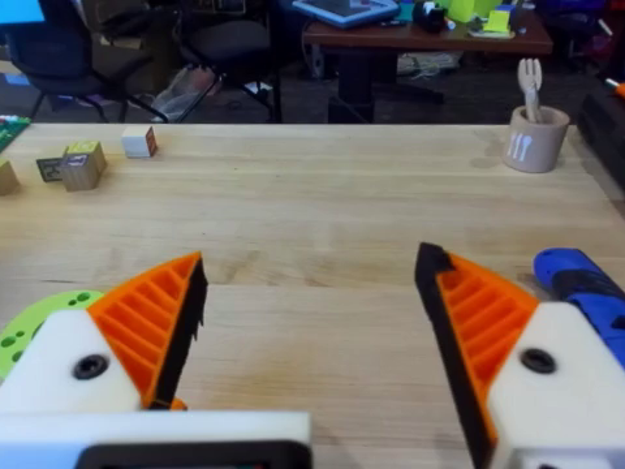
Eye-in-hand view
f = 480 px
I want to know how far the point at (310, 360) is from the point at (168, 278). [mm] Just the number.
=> 208
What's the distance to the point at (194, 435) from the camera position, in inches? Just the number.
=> 3.6
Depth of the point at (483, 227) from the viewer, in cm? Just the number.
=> 45.3
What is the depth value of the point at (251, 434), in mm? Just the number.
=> 92
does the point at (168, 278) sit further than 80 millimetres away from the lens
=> yes
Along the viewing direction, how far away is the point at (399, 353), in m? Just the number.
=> 0.347
